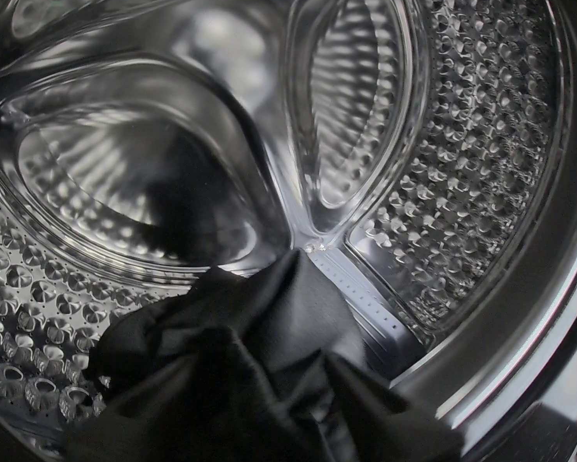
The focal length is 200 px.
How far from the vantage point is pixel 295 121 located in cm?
17.1

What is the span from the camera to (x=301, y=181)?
0.698 ft

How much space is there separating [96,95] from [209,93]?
94mm

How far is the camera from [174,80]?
12.0cm

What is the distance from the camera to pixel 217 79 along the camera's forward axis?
0.131m

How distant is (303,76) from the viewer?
0.149 meters

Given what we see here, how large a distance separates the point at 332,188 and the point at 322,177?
2.5 centimetres

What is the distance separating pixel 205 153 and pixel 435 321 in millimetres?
341

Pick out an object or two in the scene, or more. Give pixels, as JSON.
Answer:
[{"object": "dark garment", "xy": [251, 388]}]

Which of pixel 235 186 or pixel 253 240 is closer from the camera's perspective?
pixel 235 186

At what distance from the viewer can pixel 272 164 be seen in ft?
0.620

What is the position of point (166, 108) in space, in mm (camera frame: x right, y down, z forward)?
(-94, -101, 131)

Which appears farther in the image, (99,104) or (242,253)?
(242,253)

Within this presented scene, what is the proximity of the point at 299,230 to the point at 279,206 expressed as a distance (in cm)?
4.4

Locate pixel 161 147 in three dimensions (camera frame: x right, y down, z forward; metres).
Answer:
(-0.108, -0.076, 0.149)

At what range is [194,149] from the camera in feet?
0.528

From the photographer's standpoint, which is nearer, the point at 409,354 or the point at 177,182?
the point at 177,182

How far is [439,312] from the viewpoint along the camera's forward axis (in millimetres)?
230
